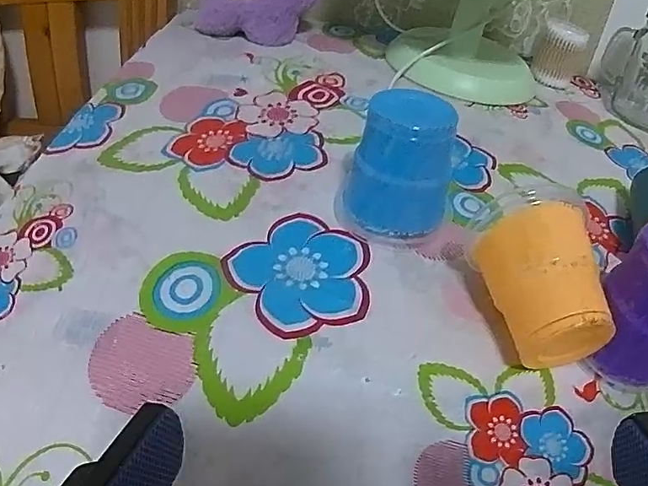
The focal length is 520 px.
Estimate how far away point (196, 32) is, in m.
0.532
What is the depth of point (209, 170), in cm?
34.9
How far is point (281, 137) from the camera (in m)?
0.397
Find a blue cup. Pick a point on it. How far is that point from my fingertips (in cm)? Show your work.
Where the fingertips would meet: at (391, 393), depth ≈ 13.1 cm
Blue cup: at (400, 164), depth ≈ 29.6 cm
Ahead = object depth - fingertip depth = 29.6 - 13.1 = 16.5 cm
Right of the fingertips ≈ 0.5 cm
Down from the fingertips ≈ -8.9 cm
Distance = sqrt(ahead^2 + right^2 + down^2) = sqrt(16.5^2 + 0.5^2 + (-8.9)^2) = 18.8 cm
